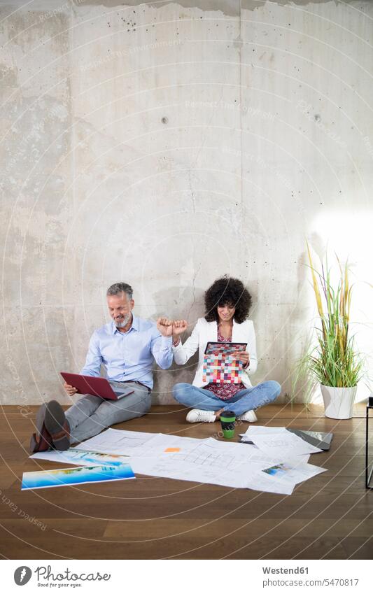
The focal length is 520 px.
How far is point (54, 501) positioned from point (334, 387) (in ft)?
6.55

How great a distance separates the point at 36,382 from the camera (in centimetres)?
383

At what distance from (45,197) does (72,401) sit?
1.51 meters

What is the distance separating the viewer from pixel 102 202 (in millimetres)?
3789

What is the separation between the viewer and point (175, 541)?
1.74m

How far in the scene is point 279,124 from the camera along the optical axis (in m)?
3.77

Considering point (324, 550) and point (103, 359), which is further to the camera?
point (103, 359)

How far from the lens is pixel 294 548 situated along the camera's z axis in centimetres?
168

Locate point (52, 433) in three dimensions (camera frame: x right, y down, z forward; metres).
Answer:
(-0.68, 0.69, 2.65)

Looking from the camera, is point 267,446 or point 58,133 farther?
point 58,133

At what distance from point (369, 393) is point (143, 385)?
1.65m

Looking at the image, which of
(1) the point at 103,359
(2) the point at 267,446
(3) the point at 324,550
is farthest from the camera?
(1) the point at 103,359

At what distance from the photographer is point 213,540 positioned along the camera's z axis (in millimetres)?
1748

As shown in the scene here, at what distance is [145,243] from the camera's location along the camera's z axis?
382cm

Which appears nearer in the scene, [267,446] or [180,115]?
[267,446]

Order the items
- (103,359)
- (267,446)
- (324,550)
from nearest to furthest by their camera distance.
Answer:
(324,550)
(267,446)
(103,359)

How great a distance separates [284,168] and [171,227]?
0.92 m

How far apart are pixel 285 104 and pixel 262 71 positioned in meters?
0.28

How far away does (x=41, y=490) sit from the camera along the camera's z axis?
2191 millimetres

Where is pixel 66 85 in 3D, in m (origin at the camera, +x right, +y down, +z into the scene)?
(-0.87, -1.52, 3.75)

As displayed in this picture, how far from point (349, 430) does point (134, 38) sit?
9.89 ft

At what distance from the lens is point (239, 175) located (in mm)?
3797

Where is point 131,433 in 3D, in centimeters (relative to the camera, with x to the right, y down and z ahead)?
(-32, 79, 300)
